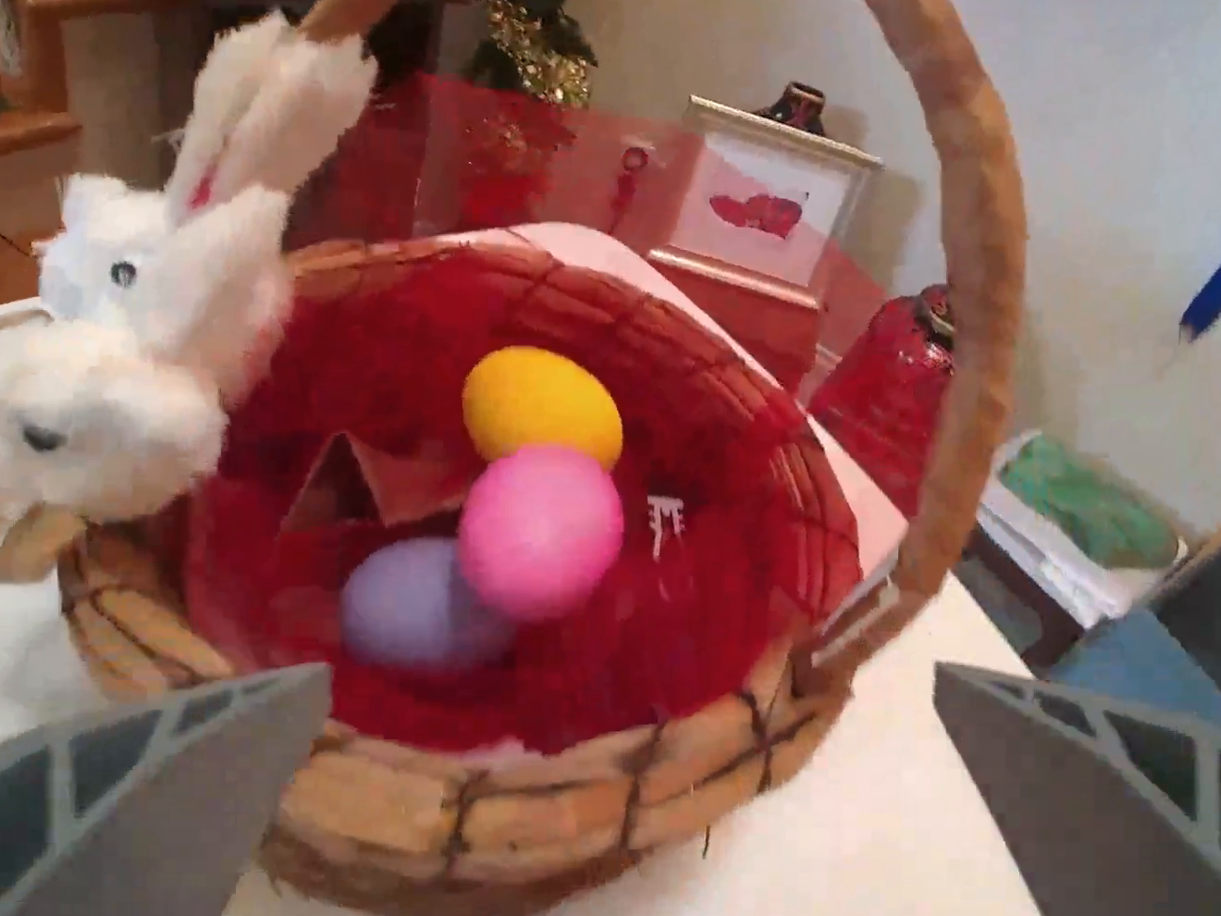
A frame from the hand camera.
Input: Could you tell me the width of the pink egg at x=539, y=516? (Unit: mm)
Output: 39 mm
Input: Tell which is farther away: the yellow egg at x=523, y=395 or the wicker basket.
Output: The yellow egg
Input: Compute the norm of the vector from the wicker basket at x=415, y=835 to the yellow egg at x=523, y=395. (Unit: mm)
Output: 121 mm
